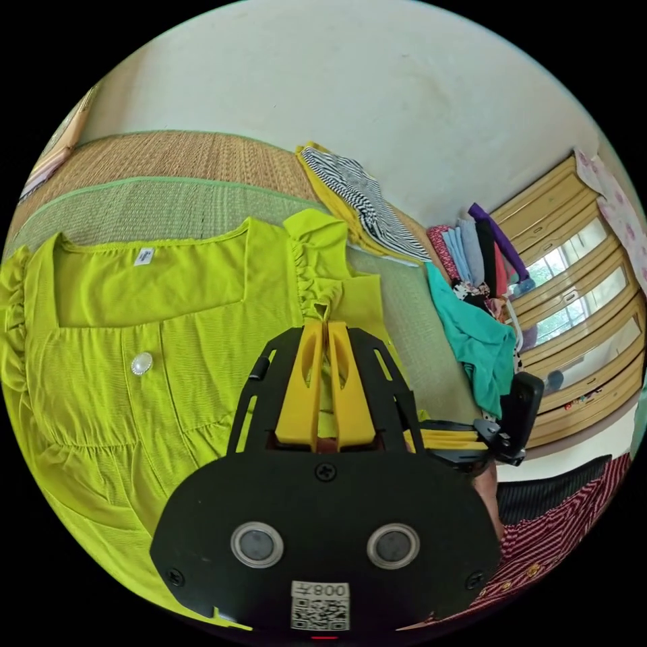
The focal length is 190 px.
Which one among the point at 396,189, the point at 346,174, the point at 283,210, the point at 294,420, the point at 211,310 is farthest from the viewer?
the point at 396,189

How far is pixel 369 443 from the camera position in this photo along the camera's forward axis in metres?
0.061

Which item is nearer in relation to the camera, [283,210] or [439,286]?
[283,210]

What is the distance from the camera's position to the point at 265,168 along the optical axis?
0.328 m

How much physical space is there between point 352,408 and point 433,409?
382mm

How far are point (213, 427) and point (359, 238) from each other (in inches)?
15.15

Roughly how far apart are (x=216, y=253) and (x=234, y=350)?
0.413ft

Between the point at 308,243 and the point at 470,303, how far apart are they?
0.774 m

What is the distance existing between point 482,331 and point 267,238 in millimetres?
754

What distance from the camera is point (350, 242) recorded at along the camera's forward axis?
0.354 metres

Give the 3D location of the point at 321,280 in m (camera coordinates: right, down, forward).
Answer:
(-0.005, -0.069, 0.257)

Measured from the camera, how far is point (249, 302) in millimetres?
204

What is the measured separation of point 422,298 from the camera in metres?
0.498

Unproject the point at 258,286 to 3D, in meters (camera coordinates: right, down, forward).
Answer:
(-0.081, -0.052, 0.217)

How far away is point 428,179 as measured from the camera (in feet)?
2.169

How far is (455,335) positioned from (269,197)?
2.065 feet

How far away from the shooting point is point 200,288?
0.178 m

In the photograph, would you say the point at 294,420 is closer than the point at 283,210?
Yes

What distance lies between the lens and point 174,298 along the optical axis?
157 millimetres

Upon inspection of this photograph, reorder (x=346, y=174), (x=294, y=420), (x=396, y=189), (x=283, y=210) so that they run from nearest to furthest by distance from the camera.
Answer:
1. (x=294, y=420)
2. (x=283, y=210)
3. (x=346, y=174)
4. (x=396, y=189)

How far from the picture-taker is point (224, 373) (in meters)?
0.165

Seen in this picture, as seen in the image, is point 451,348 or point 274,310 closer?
point 274,310

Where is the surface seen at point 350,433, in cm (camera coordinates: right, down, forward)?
(0.9, 3.8, 6.2)
